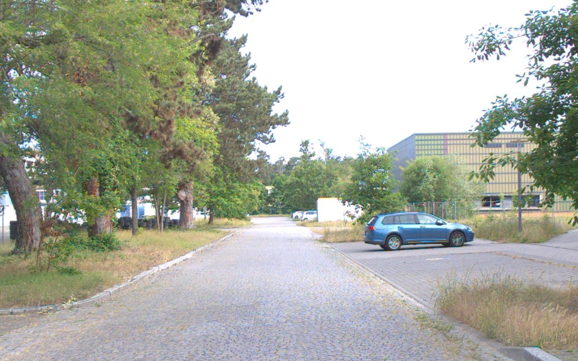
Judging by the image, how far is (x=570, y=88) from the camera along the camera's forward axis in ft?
31.3

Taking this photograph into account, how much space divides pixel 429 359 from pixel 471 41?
15.0ft

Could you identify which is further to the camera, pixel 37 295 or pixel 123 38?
pixel 37 295

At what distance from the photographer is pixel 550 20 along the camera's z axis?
9869 millimetres

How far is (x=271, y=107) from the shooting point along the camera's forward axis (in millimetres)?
47310

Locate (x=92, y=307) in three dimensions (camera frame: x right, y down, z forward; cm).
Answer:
(-364, 226, 1383)

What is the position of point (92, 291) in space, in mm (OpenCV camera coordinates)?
(-3947, 2127, 14906)

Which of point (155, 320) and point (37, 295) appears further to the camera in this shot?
point (37, 295)

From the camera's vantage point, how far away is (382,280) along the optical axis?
61.1 feet

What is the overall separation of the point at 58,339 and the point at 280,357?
12.2ft

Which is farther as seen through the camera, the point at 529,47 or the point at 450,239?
the point at 450,239

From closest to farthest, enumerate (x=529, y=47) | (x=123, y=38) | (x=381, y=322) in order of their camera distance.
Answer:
(x=529, y=47) → (x=381, y=322) → (x=123, y=38)

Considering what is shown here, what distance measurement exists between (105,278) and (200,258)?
37.9ft

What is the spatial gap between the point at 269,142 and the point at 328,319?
46.0 metres

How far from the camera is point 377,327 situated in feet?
33.2

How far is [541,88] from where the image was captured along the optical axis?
31.6ft

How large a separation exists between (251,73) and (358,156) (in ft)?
47.4

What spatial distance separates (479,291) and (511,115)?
2.41 metres

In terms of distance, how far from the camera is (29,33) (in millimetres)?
10841

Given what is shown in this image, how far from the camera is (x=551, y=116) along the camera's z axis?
32.8ft

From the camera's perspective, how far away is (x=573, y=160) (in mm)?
10509

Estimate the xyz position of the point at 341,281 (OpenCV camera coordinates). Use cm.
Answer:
(123, 224, 1735)

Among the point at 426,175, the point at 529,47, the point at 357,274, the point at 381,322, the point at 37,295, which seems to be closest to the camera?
the point at 529,47
